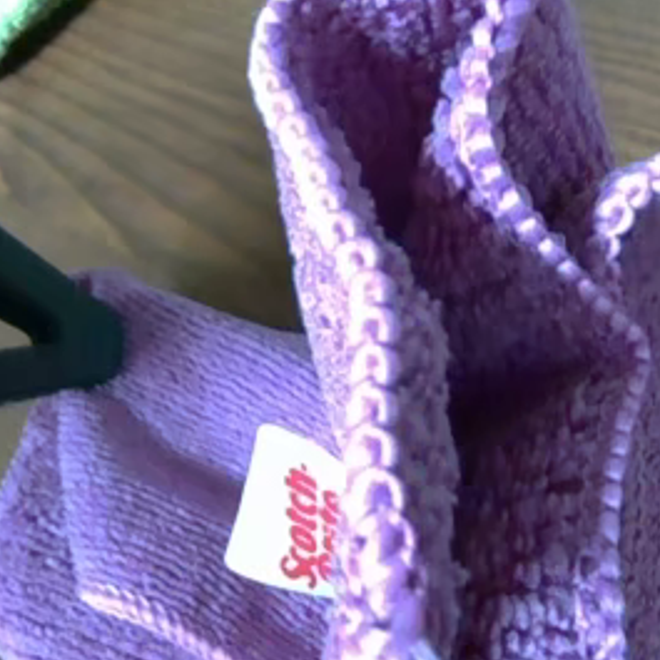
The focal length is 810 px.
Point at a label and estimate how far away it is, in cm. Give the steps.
Location: (290, 516)
Edges: (274, 587), (311, 442)
Apparent span = √((311 − 274)² + (587 − 442)²) = 150 px
Actual span ≈ 3.0 cm
Distance = focal length × actual span ÷ apparent span = 810 × 3.0 ÷ 150 = 16.2 cm
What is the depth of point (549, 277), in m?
0.08
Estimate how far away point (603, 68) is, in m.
0.24
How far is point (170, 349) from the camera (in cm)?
18.6
